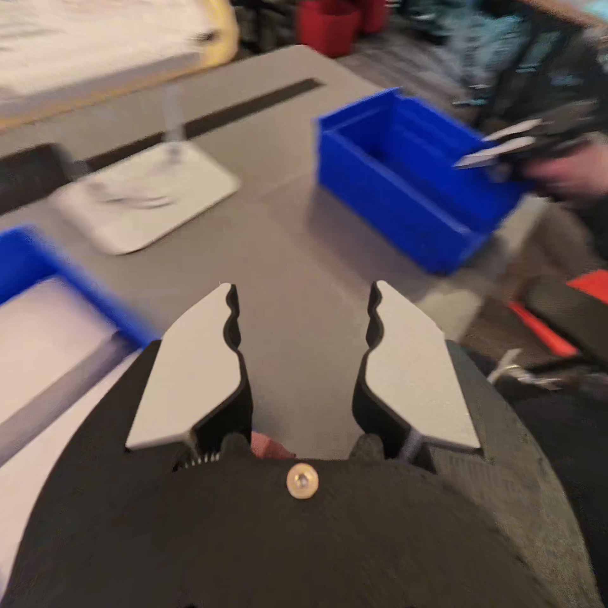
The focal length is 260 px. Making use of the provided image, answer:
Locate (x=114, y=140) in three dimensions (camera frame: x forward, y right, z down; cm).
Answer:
(45.2, -33.6, -29.1)

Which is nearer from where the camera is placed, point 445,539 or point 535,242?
point 445,539

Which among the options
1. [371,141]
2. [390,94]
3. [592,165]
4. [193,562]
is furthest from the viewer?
[371,141]

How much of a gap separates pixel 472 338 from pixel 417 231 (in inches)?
41.35

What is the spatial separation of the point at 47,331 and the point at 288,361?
0.24 meters

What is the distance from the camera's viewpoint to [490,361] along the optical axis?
14.76 inches

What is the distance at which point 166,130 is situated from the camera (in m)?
0.48

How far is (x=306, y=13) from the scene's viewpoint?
205.6 centimetres

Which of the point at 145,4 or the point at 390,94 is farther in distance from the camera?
the point at 390,94

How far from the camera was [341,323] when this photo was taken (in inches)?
13.70

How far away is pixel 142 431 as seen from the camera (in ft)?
0.20

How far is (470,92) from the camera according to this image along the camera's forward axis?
7.508 ft

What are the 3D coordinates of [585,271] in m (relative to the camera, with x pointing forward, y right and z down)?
(1.452, 1.605, -0.185)

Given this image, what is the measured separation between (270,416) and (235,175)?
1.310 feet

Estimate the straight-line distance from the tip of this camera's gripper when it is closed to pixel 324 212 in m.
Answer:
0.33

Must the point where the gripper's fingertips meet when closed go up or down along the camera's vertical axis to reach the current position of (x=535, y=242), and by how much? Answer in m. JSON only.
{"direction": "up", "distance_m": 0.355}

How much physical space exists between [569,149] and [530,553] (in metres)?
0.51

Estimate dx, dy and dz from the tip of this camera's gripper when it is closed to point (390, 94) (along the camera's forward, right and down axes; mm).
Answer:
(312, 155, -363)

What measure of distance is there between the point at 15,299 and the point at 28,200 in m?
0.22

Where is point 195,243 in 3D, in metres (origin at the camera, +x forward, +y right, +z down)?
(0.377, -0.161, -0.089)

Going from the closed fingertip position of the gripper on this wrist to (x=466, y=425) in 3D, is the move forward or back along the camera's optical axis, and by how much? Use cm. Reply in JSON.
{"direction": "back", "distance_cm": 8.0}

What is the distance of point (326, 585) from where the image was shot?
3.8 centimetres

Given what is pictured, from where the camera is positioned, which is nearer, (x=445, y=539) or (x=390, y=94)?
(x=445, y=539)

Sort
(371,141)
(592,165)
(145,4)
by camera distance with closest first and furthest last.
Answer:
(145,4), (592,165), (371,141)

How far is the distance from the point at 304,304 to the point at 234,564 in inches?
12.49

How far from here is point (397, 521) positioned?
4.4 cm

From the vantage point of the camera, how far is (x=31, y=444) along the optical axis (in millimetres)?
205
